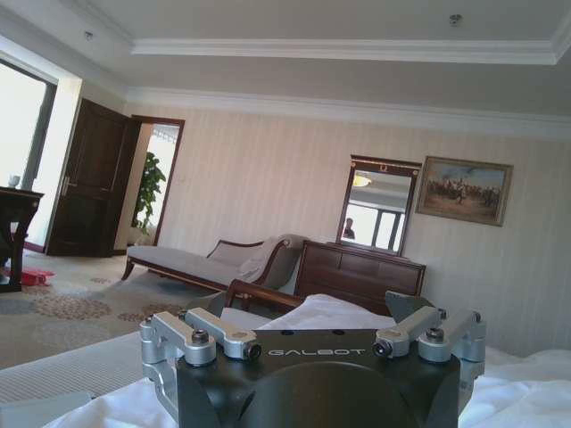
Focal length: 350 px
Query: So is the spot at (99, 172) further from the camera than 2.1 meters, would you say?
Result: yes
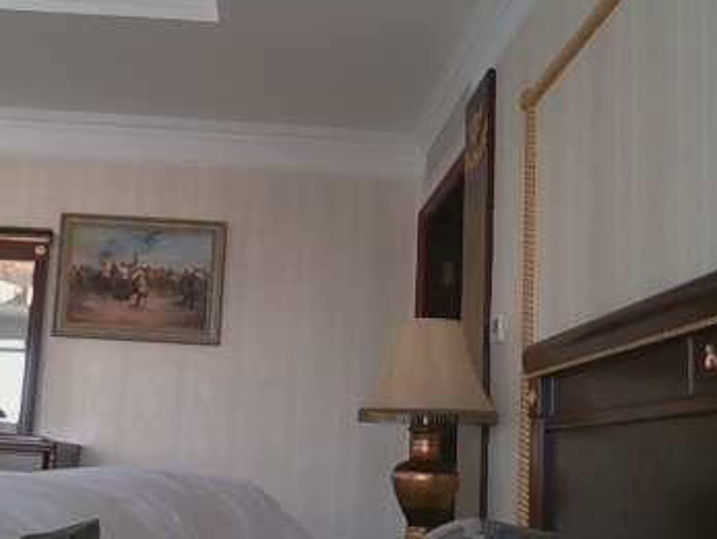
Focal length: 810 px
Query: So is the spot at (32, 455) further from the camera than 7.6 meters, would you say?
Result: no
